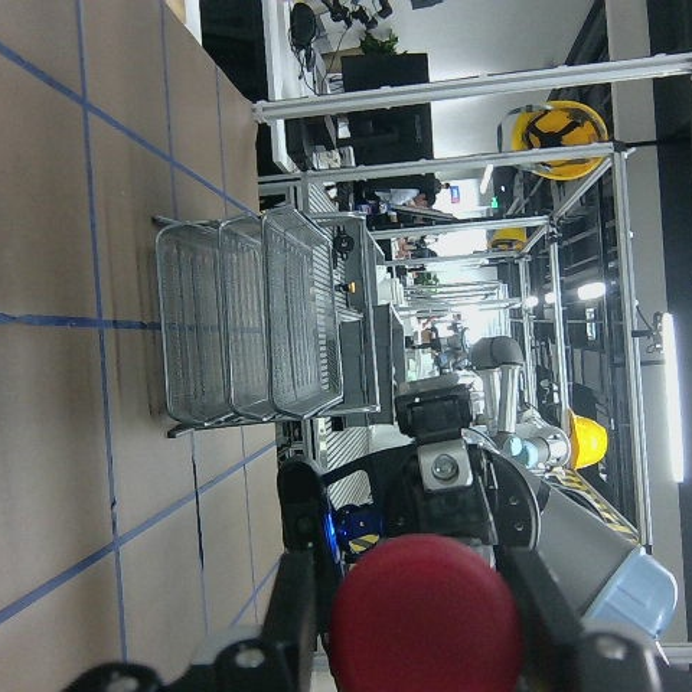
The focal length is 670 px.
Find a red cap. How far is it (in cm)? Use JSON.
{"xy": [427, 620], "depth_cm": 13.9}
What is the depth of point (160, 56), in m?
0.944
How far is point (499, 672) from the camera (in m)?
0.136
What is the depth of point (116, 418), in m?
0.749
